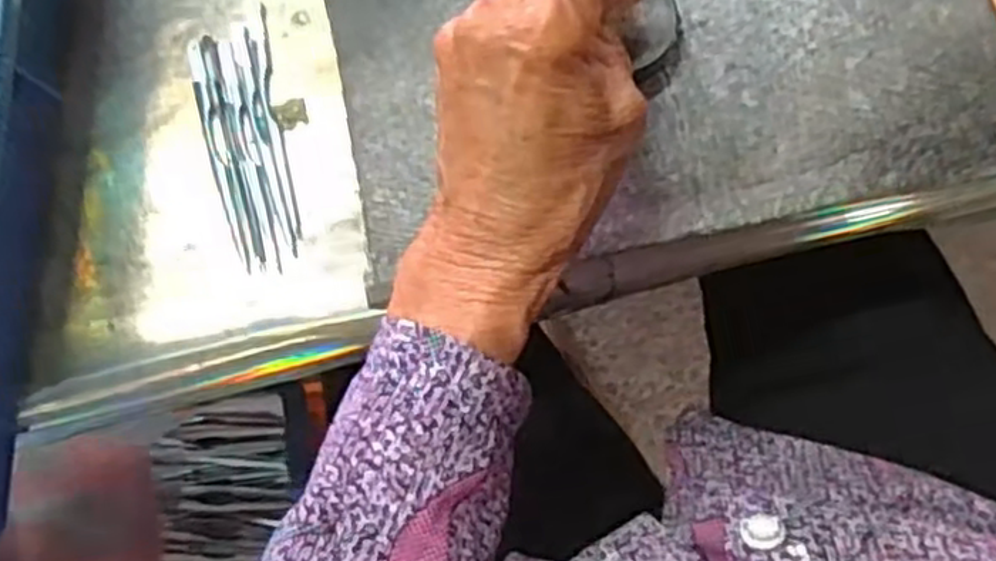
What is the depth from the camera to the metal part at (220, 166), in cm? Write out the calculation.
Opposite edges: (200, 37), (249, 272)
Physical size across the view ≈ 10.8 cm
Apparent size = sqrt((249 - 200)^2 + (272 - 37)^2) = 240 px
Focal length ≈ 910 px
Distance from the camera = focal length * physical size / apparent size = 910 * 10.8 / 240 = 41.0 cm
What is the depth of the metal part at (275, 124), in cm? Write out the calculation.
Opposite edges: (259, 6), (291, 258)
Physical size across the view ≈ 11.5 cm
Apparent size = sqrt((291 - 259)^2 + (258 - 6)^2) = 254 px
Distance from the camera = focal length * physical size / apparent size = 910 * 11.5 / 254 = 41.2 cm
